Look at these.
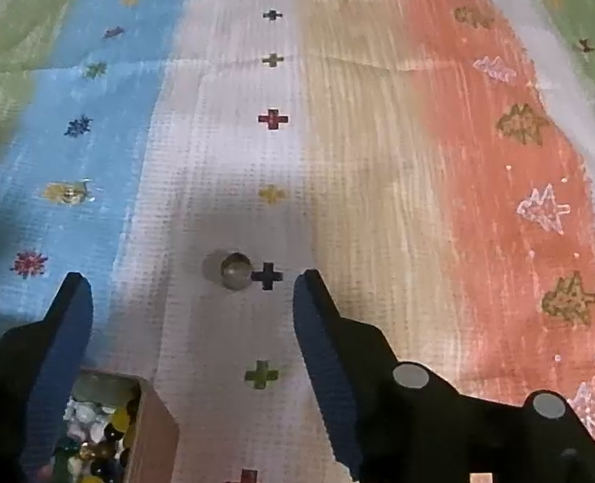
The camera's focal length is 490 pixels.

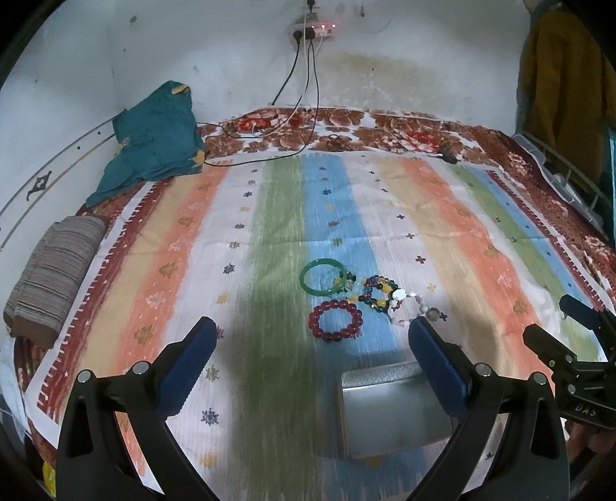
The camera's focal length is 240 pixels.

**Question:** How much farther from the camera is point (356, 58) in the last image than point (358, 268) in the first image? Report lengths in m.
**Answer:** 0.442

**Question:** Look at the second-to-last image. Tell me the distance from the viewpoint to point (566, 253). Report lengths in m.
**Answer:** 0.284

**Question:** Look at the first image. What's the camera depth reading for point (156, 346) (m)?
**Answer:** 0.243

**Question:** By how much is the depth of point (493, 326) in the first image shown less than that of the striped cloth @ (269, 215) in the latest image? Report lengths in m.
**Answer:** 0.226

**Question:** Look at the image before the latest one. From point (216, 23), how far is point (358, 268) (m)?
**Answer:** 0.246

